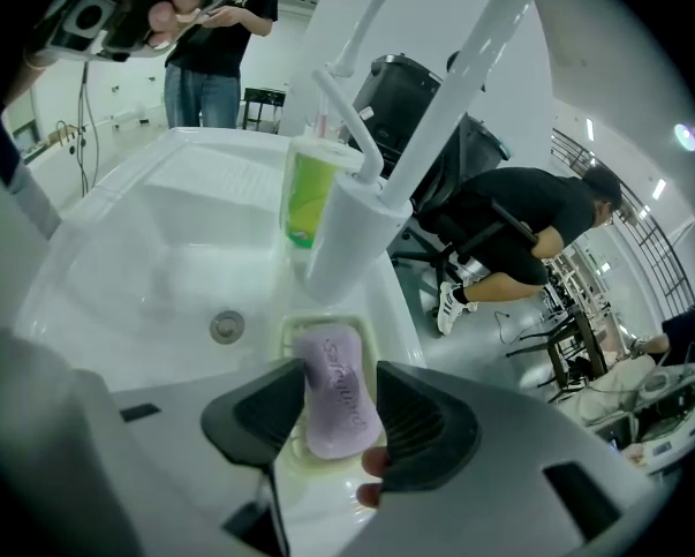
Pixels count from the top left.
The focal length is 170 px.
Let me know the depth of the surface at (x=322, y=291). 14.8cm
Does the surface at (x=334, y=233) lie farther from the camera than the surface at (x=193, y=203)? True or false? false
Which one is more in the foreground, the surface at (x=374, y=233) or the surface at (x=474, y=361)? the surface at (x=374, y=233)
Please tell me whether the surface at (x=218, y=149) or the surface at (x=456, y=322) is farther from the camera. the surface at (x=456, y=322)
